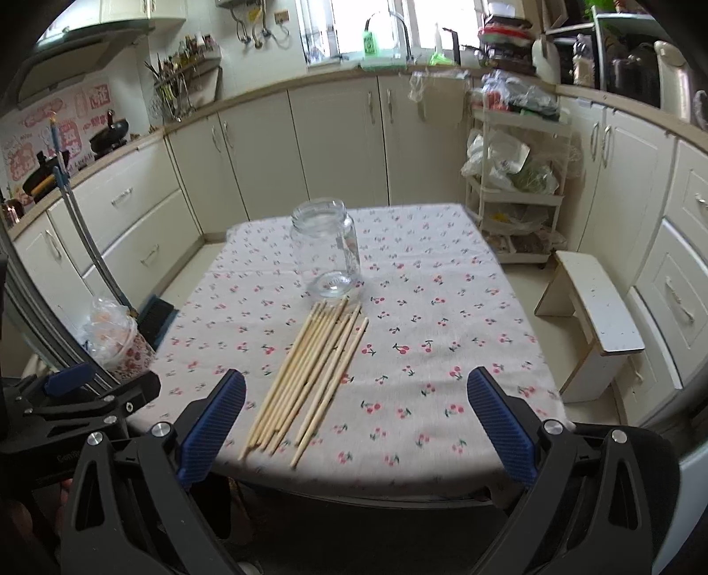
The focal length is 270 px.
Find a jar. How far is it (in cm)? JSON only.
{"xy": [325, 248], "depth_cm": 31.9}
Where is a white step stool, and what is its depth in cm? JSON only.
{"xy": [581, 290], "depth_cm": 53.1}
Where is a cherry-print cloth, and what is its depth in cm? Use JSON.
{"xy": [399, 430], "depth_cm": 22.3}
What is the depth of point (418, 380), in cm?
26.0
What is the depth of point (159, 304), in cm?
81.8
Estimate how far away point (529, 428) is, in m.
0.066
